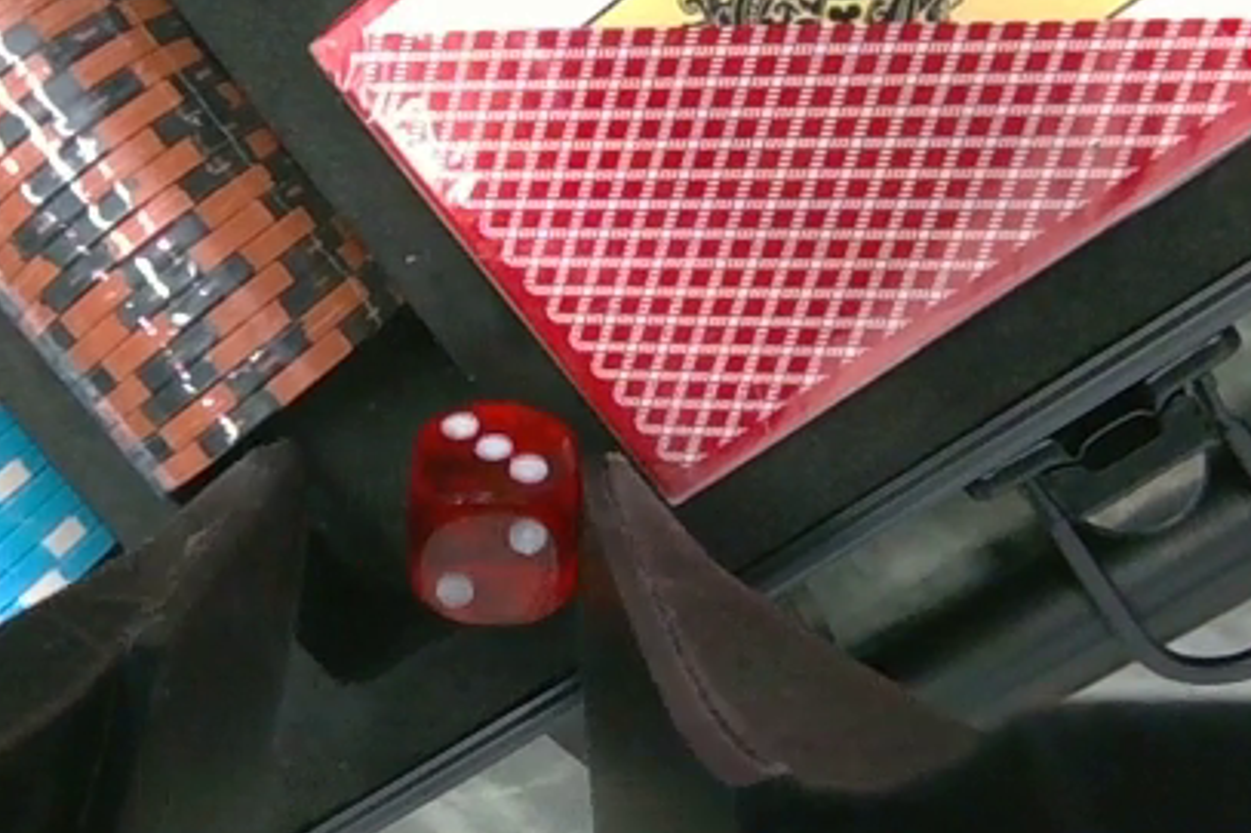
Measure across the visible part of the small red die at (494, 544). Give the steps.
Physical size ≈ 2.5 cm
Edge pixels: (494, 404), (494, 625)
Size in pixels = 625 − 404 = 221 px
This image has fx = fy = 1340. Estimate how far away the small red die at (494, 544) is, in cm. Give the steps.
Distance = focal length × physical size ÷ size in pixels = 1340 × 2.5 ÷ 221 = 15.2 cm
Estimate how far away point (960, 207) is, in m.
0.136
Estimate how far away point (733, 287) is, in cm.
14.2
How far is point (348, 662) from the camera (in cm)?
17.4
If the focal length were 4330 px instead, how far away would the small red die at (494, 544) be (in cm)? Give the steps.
Distance = focal length × physical size ÷ size in pixels = 4330 × 2.5 ÷ 221 = 49.0 cm
